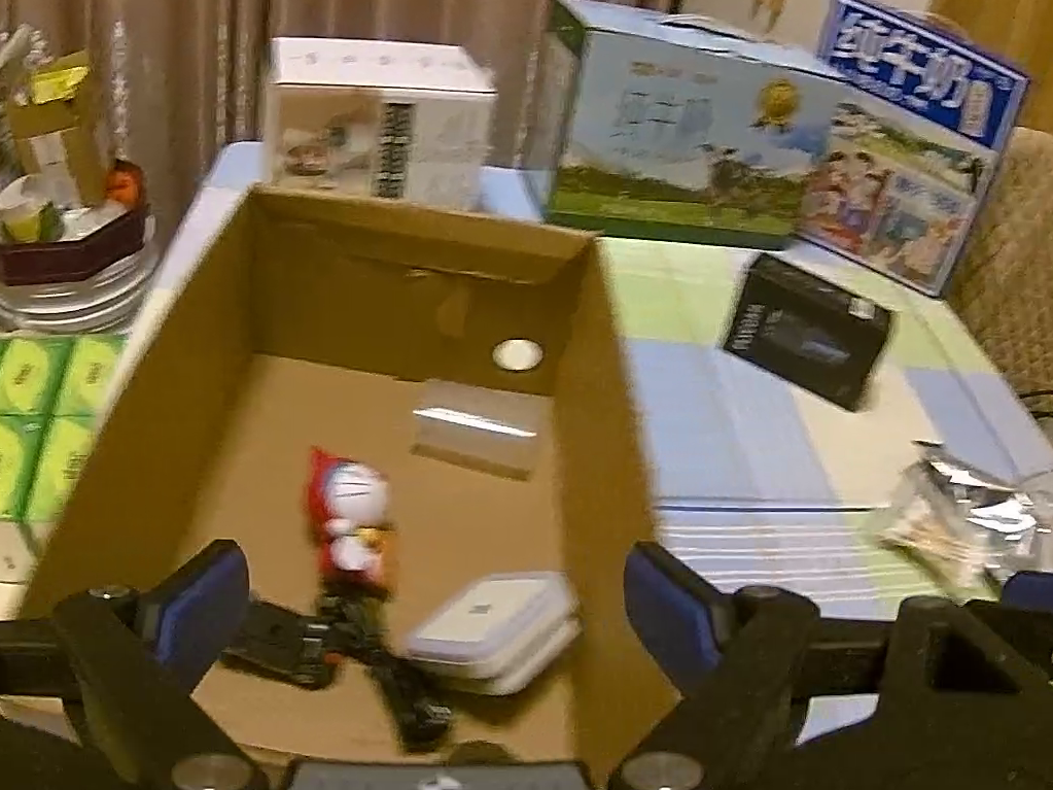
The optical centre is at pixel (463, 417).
Give me the signed offset of the black gadget from the camera along each of the axes x right, y up, z forward, in centimeters.
=> (-4.3, -12.9, 34.0)
